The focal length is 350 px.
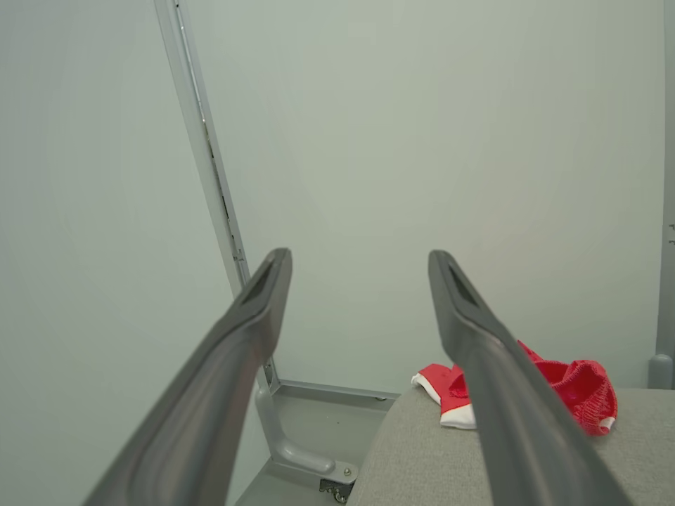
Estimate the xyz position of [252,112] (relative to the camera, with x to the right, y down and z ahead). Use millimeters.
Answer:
(-204, -338, 815)

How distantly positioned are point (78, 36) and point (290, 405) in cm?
97.9

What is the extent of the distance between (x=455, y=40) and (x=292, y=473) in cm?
96.3

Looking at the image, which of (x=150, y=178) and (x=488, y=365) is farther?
(x=150, y=178)

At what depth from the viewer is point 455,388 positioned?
0.434 meters

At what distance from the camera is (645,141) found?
21.40 inches

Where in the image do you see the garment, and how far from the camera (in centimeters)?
[574, 387], 35.6 centimeters

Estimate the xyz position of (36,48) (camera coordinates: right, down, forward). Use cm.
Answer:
(-37.6, -25.5, 41.0)

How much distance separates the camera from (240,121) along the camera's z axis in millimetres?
835

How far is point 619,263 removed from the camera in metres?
0.614

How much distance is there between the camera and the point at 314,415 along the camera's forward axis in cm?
96.1

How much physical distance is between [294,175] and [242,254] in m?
0.286

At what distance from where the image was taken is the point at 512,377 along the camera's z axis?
0.214 feet

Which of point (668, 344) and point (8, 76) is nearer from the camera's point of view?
point (8, 76)

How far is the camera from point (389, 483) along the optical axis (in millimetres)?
370

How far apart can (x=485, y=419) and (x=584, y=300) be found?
75.1cm

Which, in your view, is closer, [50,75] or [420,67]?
[50,75]

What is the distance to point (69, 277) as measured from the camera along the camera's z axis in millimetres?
452
